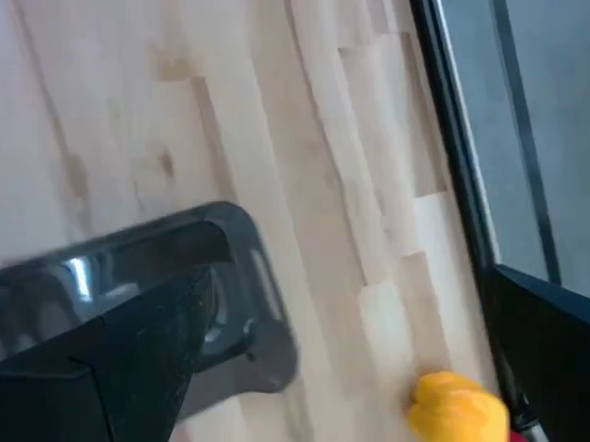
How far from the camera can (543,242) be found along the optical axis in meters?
1.64

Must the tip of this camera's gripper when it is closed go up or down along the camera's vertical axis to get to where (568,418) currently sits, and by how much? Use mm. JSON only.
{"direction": "down", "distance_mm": 20}

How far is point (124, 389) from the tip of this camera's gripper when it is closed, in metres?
0.06

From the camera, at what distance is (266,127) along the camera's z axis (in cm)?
36.3

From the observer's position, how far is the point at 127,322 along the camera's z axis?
0.241 ft

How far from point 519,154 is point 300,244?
1.59 metres

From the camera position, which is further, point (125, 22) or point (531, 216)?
point (531, 216)

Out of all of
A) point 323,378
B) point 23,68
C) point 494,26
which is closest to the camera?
point 23,68

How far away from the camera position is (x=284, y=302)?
364 mm

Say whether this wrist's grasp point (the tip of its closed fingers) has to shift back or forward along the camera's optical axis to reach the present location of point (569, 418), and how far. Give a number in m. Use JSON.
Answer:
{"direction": "back", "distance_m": 0.034}

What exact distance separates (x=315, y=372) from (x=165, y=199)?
0.675 ft

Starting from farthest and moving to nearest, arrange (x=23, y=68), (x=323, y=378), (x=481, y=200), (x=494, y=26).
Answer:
(x=494, y=26) → (x=481, y=200) → (x=323, y=378) → (x=23, y=68)

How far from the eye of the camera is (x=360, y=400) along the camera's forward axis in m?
0.39

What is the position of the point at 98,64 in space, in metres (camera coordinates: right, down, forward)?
(-0.154, -0.124, 0.323)

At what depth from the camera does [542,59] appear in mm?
1694

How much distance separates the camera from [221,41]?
0.35 meters

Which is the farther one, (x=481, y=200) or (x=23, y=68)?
(x=481, y=200)

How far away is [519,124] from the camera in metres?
1.62

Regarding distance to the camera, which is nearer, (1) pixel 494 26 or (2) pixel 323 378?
(2) pixel 323 378

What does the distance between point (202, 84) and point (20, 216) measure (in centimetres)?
17.3

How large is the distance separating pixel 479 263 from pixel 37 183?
0.42 m

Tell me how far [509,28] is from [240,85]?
69.03 inches

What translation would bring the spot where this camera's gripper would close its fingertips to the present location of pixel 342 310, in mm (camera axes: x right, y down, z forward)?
(28, 67, 273)

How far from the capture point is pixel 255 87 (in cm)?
36.1

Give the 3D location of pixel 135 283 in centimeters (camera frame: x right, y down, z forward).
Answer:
(-12.6, 4.9, 32.5)

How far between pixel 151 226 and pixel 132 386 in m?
0.27

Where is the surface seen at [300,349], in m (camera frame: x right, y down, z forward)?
(0.006, 0.118, 0.367)
